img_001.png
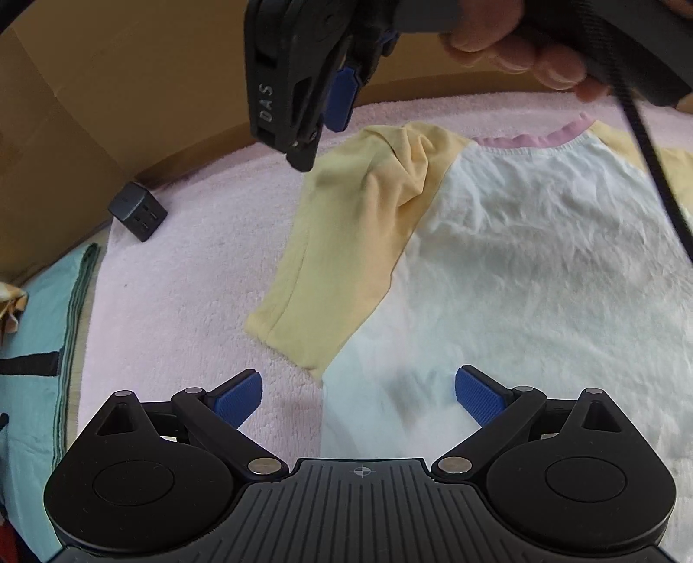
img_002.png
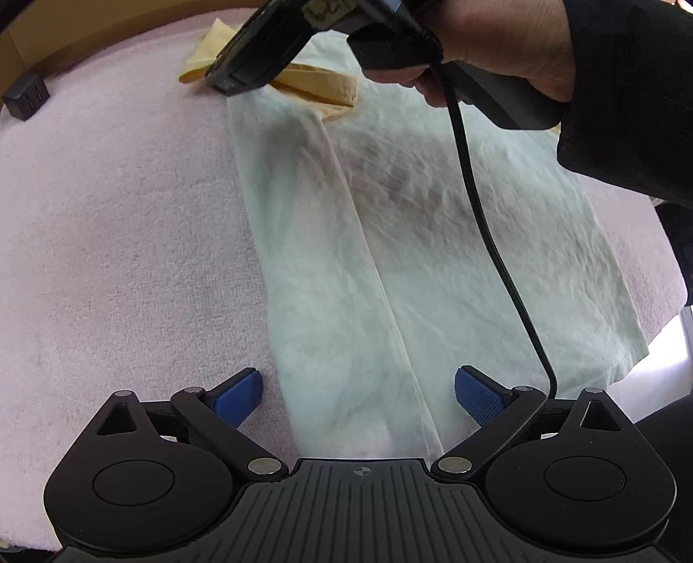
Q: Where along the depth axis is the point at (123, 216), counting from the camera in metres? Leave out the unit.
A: 0.155
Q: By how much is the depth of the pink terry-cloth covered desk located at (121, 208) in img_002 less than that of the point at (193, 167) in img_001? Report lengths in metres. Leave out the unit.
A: 0.128
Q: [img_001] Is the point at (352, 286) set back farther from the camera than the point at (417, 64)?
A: Nope
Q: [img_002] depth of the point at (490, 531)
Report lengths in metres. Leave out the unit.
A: 0.040
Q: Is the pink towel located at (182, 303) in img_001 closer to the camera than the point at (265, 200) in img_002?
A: Nope
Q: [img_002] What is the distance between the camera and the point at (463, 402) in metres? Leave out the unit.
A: 0.131
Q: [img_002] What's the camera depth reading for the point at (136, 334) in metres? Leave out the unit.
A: 0.138
